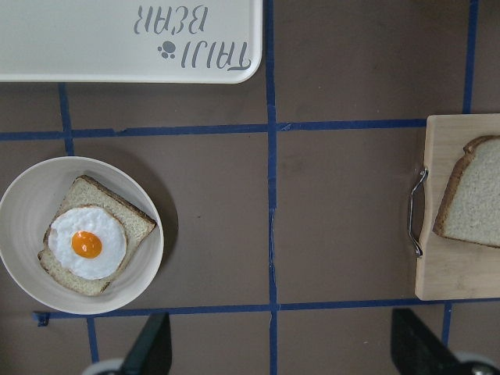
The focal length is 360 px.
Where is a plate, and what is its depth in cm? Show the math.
Pixel: (30, 202)
Endpoints: (82, 157), (82, 313)
Size in pixels = 313 - 157 = 156 px
Real size ≈ 19.7 cm
Depth = focal length * real size / size in pixels = 360 * 19.7 / 156 = 45.5 cm
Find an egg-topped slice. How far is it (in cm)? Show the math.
Pixel: (87, 240)
Endpoints: (58, 217), (118, 265)
Size in pixels = sqrt((118 - 58)^2 + (265 - 217)^2) = 77 px
Real size ≈ 9.1 cm
Depth = focal length * real size / size in pixels = 360 * 9.1 / 77 = 42.5 cm
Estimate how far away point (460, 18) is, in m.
0.419
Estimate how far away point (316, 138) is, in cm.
44.2
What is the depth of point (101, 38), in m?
0.413
